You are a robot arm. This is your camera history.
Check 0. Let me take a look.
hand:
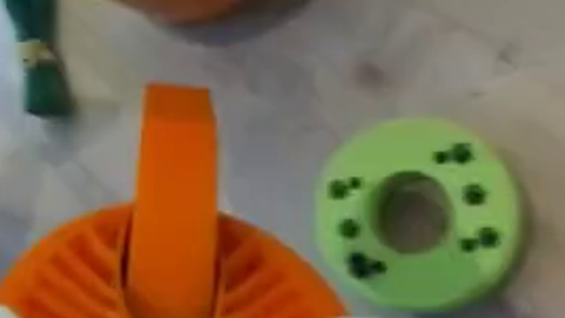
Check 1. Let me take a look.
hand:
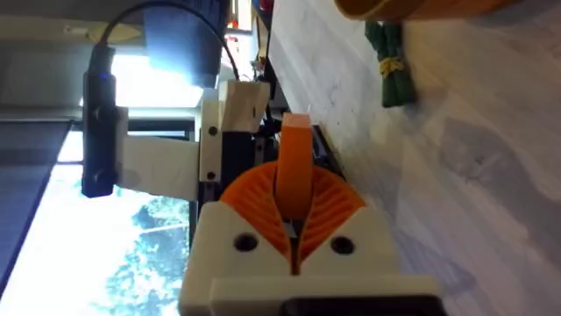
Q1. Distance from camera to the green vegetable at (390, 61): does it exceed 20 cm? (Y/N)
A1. Y

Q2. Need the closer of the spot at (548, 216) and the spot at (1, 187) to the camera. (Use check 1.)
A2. spot at (548, 216)

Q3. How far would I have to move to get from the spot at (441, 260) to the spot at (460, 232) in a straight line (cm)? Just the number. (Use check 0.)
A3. 1.4

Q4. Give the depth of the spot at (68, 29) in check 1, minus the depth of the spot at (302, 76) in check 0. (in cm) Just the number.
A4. 263.9

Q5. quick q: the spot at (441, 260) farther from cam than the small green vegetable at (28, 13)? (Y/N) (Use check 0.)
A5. N

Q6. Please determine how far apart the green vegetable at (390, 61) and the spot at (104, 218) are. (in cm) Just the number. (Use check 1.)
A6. 318.8

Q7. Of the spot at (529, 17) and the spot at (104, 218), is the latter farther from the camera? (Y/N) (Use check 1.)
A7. Y

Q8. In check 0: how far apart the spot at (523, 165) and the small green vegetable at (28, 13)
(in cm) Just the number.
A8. 30.2

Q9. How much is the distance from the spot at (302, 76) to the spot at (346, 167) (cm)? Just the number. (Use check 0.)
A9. 6.6

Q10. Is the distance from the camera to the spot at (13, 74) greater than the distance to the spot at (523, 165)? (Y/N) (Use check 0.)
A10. Y

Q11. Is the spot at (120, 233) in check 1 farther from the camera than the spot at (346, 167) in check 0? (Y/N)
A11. Y

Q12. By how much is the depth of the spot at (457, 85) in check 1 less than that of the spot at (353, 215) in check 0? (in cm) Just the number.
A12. 11.5

